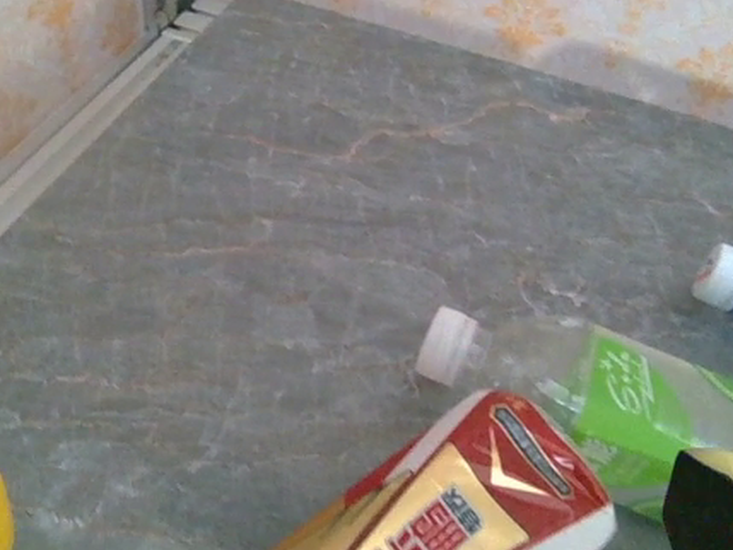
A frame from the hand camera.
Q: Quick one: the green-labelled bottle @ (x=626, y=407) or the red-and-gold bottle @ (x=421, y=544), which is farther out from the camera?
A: the green-labelled bottle
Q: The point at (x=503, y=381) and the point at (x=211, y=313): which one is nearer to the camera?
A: the point at (x=503, y=381)
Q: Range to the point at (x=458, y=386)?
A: about 29.0 cm
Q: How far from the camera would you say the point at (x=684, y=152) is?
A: about 47.4 cm
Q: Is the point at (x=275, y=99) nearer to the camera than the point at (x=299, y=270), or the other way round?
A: the point at (x=299, y=270)
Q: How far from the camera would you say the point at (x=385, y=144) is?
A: about 43.3 cm
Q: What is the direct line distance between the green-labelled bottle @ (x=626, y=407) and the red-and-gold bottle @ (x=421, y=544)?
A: about 10.3 cm
